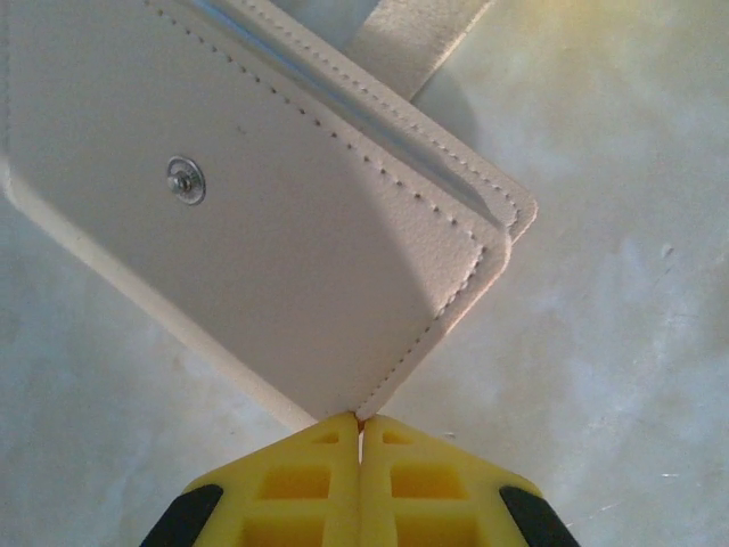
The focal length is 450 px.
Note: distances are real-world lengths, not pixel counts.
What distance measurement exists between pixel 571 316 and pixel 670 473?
44 millimetres

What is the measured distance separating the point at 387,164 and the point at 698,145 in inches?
3.01

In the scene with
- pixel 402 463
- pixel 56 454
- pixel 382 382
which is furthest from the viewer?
pixel 56 454

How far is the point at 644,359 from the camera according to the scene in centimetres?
10.6

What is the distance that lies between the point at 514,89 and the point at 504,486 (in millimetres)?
88

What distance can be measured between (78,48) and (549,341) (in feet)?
0.40

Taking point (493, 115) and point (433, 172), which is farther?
point (493, 115)

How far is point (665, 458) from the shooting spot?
4.19 inches

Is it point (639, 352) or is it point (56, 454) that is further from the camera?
point (56, 454)

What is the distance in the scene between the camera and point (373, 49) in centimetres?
11.1

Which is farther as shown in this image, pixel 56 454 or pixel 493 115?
pixel 56 454

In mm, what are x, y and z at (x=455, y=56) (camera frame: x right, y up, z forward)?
(24, 53, 108)

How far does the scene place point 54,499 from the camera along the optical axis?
0.443 feet

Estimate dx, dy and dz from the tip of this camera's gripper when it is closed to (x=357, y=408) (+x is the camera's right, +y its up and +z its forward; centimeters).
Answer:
(-0.1, 0.5, 0.5)

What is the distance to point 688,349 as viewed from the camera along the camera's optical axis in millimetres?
104

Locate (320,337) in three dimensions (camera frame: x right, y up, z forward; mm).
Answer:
(-8, -13, 95)

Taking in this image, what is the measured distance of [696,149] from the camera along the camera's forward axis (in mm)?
102

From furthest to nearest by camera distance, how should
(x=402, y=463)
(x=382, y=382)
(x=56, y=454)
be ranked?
(x=56, y=454) > (x=382, y=382) > (x=402, y=463)

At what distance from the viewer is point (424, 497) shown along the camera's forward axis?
0.07 metres

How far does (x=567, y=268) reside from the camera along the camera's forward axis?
0.11 metres

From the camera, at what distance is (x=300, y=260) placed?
0.298ft

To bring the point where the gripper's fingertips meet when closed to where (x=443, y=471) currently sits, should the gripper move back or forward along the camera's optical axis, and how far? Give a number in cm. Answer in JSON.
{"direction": "back", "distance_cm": 2.2}

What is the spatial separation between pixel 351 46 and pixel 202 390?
0.10 meters

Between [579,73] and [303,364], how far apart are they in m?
0.09

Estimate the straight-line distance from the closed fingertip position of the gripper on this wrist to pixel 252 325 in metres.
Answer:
0.03

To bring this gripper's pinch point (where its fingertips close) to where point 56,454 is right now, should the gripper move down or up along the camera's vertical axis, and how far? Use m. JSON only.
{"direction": "down", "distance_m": 0.019}

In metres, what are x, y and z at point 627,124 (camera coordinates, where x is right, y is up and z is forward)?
(0.063, 0.036, 0.104)
